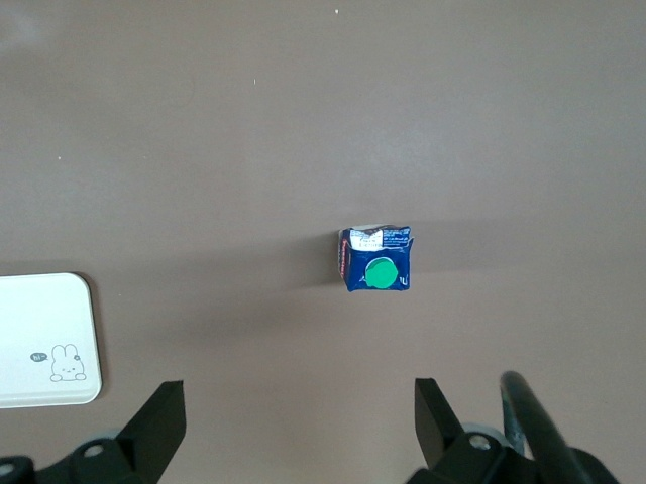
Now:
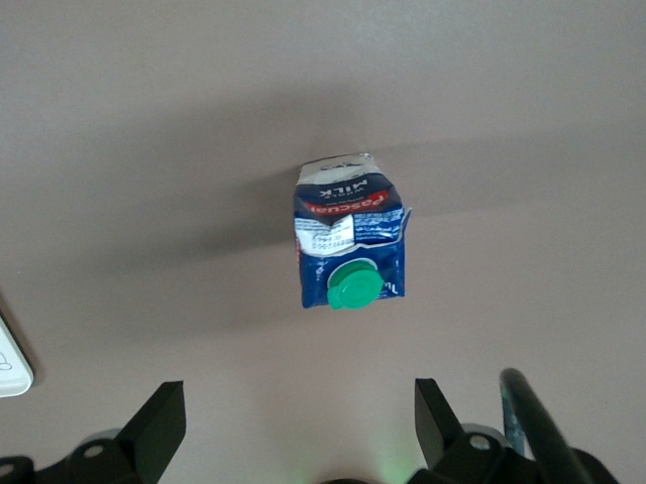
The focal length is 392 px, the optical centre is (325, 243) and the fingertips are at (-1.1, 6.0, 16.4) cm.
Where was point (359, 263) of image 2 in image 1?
[384, 259]
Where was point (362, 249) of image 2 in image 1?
[387, 249]
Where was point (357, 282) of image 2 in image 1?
[383, 269]
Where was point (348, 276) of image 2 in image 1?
[378, 264]
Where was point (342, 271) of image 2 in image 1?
[375, 262]
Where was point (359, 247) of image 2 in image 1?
[385, 248]
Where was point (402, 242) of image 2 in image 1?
[408, 250]
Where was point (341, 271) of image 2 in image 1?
[374, 262]
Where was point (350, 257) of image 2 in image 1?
[380, 254]
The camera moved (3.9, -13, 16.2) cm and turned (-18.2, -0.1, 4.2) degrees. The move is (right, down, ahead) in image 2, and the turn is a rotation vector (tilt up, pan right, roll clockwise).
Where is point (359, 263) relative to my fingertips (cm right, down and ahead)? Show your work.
Same point in image 1: (384, 259)
Lens distortion: small
Corrected for the turn = (384, 259) rotated by (18.2, 0.1, -4.2) degrees = (383, 127)
Disparity in y = 127 - 263 = -136 px
Pixels from centre = 127 - 243 = -116 px
Depth = (focal length * move down - pixels from centre * move ahead) / disparity = (392 * (-13) - (-116) * 16.2) / (-136) = (-5096 - (-1879.2)) / (-136) = -3216.8 / (-136) = 23.7 cm
Right of the camera = (x - centre x) * depth / focal length = (359 - 325) * 23.7 / 392 = 2.1 cm
Down from the camera = (y - centre y) * depth / focal length = (263 - 243) * 23.7 / 392 = 1.2 cm
From the fingertips = (right, down, depth) - fingertips = (2.1, 1.2, 23.7) - (-1.1, 6.0, 16.4) = (3.2, -4.8, 7.3) cm
Is that point where the fingertips would close? no
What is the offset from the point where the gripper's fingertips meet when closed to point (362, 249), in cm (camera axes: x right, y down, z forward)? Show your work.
Same point in image 1: (387, 249)
Lens distortion: small
Corrected for the turn = (387, 249) rotated by (18.2, 0.1, -4.2) degrees = (386, 116)
Disparity in y = 116 - 249 = -133 px
Pixels from centre = 116 - 243 = -127 px
Depth = (focal length * move down - pixels from centre * move ahead) / disparity = (392 * (-13) - (-127) * 16.2) / (-133) = (-5096 - (-2057.4)) / (-133) = -3038.6 / (-133) = 22.8 cm
Right of the camera = (x - centre x) * depth / focal length = (362 - 325) * 22.8 / 392 = 2.2 cm
Down from the camera = (y - centre y) * depth / focal length = (249 - 243) * 22.8 / 392 = 0.3 cm
From the fingertips = (right, down, depth) - fingertips = (2.2, 0.3, 22.8) - (-1.1, 6.0, 16.4) = (3.3, -5.7, 6.4) cm
Is that point where the fingertips would close? no
